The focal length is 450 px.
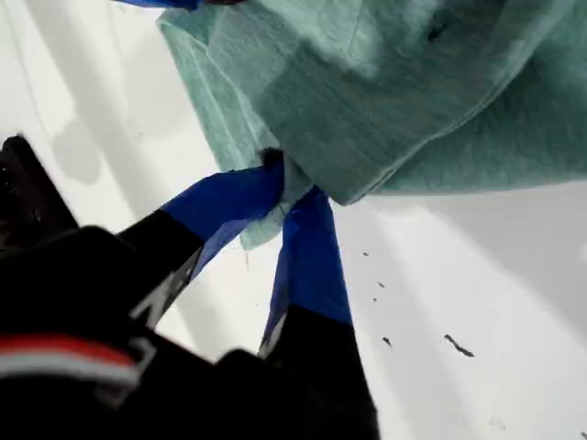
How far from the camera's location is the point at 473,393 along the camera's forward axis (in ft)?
0.66

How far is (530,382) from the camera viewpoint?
0.590 ft

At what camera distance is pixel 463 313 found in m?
0.19

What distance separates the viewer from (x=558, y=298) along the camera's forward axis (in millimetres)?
158

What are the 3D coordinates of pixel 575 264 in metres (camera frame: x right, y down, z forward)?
(0.094, 0.015, 0.150)

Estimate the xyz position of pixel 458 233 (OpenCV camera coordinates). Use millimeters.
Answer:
(65, 5, 176)

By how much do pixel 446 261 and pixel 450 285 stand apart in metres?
0.01

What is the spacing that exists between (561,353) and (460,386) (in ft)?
0.17

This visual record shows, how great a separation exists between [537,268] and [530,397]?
6.0 centimetres

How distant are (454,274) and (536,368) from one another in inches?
1.80

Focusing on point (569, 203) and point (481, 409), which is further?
point (481, 409)

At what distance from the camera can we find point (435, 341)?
206 mm

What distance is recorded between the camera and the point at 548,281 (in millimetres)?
159

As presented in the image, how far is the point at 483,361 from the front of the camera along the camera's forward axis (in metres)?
0.19

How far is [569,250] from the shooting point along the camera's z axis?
150 mm

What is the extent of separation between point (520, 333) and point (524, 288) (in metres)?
0.02

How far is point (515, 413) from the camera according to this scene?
0.626 feet

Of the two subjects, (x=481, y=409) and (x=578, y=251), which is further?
(x=481, y=409)

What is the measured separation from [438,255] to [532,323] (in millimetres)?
41

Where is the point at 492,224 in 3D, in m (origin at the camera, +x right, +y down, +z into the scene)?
(0.073, 0.001, 0.165)
